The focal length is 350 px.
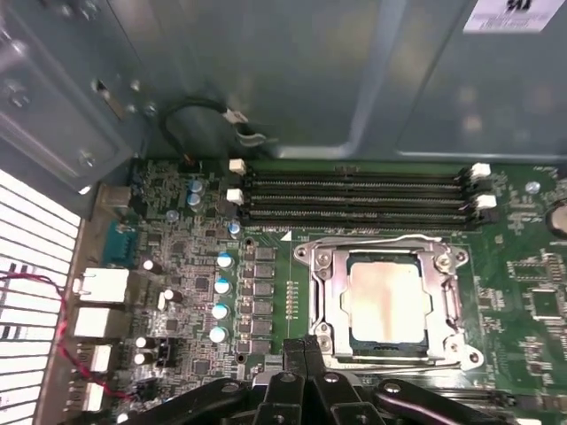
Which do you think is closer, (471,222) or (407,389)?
(407,389)

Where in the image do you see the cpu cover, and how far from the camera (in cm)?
(387, 253), 20.4 cm

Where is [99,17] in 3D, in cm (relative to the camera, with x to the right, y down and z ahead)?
(-7.0, -7.6, 13.3)

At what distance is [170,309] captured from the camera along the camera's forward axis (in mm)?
202

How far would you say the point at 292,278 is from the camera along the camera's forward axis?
20.5cm

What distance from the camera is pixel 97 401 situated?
0.566 feet

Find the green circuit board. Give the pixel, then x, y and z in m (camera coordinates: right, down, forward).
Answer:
(205, 266), at (-0.046, 0.030, 0.209)

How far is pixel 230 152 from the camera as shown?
0.229 m

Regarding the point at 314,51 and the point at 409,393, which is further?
the point at 314,51

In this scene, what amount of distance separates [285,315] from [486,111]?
15.3 cm

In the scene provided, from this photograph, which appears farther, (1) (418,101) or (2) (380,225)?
(2) (380,225)

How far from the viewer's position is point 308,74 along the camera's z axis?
0.541 feet

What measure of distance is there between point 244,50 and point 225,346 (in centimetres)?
15.1

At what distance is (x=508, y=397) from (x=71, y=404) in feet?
0.706

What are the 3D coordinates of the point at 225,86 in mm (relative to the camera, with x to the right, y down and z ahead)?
(-28, -64, 174)

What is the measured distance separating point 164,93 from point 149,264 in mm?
93

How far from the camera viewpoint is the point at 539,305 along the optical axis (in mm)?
197

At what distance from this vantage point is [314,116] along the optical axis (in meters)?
0.196

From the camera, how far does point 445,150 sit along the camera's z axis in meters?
0.219
